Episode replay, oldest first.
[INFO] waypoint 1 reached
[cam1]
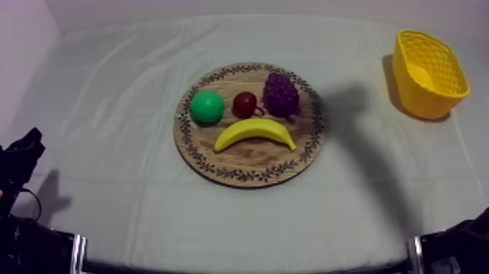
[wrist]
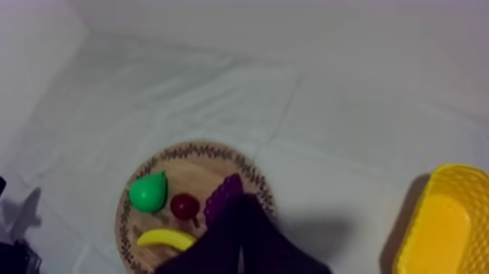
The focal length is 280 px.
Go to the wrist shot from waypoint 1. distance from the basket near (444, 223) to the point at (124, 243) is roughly 590 mm
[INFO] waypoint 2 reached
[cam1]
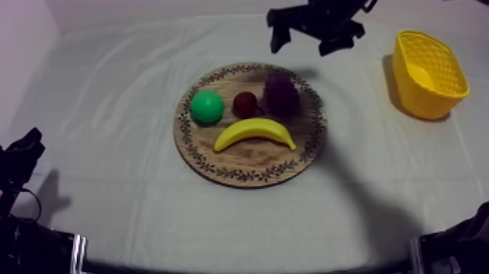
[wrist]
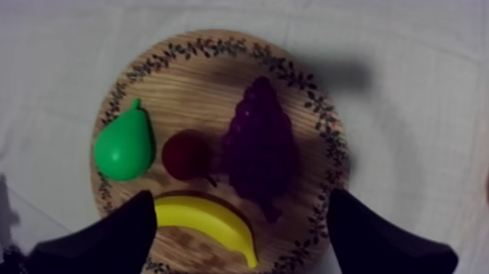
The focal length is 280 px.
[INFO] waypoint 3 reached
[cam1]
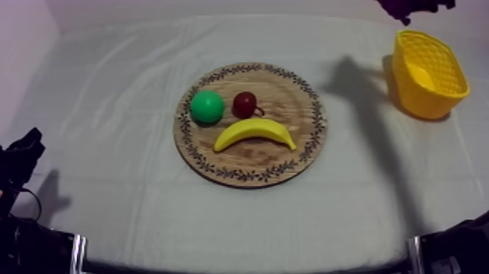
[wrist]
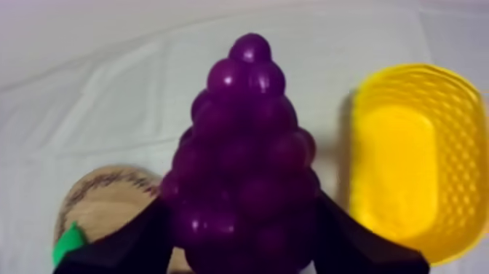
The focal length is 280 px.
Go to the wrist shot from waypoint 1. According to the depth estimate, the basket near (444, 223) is 403 mm from the camera.
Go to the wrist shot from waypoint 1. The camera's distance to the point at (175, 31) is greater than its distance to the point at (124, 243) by 205 mm.
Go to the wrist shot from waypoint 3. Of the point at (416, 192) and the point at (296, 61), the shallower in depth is the point at (416, 192).
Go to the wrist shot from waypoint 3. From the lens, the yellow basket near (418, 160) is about 352 mm away.
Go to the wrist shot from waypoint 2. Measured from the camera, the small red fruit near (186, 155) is 263 mm away.
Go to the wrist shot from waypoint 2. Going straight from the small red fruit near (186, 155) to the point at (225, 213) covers 69 mm.
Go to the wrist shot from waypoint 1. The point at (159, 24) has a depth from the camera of 679 mm.
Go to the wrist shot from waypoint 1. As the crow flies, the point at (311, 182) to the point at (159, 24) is 549 mm.
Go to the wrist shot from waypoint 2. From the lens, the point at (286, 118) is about 255 mm away.
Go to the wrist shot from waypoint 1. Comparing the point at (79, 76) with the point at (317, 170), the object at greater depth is the point at (79, 76).
